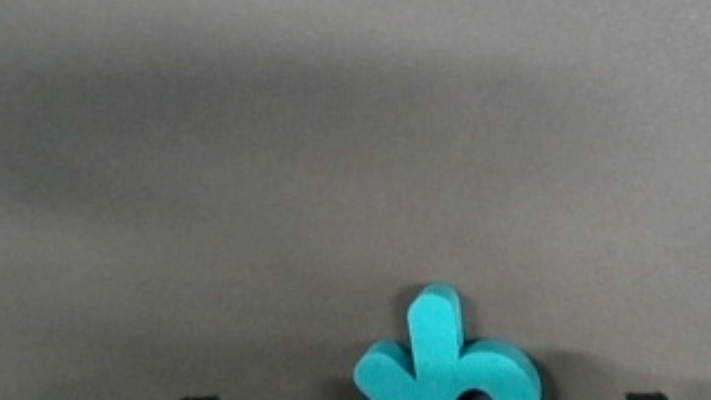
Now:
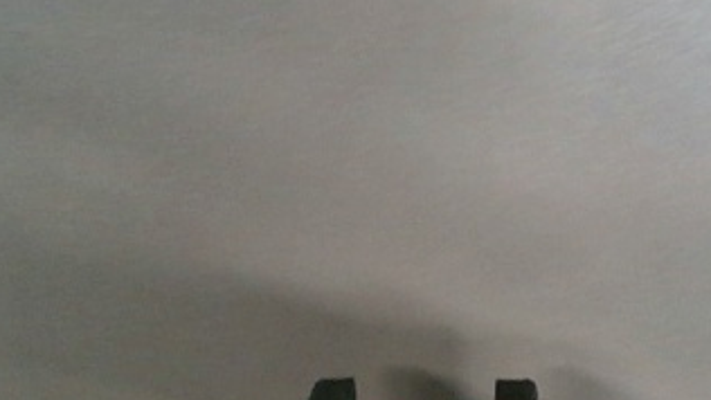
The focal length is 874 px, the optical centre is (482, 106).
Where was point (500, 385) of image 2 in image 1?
on the gripper
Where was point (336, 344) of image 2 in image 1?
[605, 200]
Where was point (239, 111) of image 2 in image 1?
out of view
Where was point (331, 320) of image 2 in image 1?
[597, 175]
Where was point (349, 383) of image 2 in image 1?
on the gripper
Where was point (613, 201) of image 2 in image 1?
out of view
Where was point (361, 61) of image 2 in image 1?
out of view
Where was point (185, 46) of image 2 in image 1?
out of view
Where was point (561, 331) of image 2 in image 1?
out of view
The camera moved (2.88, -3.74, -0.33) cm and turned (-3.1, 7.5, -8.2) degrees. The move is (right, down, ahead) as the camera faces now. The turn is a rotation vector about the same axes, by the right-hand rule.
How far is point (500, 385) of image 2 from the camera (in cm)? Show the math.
Same point in image 1: it moves with the camera, so can't triangulate
Depth by eye ≈ 15.4 cm
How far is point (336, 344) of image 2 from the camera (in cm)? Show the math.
Same point in image 1: (605, 200)
Lens distortion: small
Without the rotation = (605, 200) rotated by (3.1, -7.5, 8.2) degrees = (479, 160)
Disparity in y = 160 − 344 = -184 px
Pixels from centre = 160 − 106 = 54 px
Depth = (focal length × move down − pixels from centre × move ahead) / disparity = (874 × (-3.74) − 54 × (-0.33)) / (-184) = (-3268.76 − (-17.82)) / (-184) = -3250.94 / (-184) = 17.7 cm
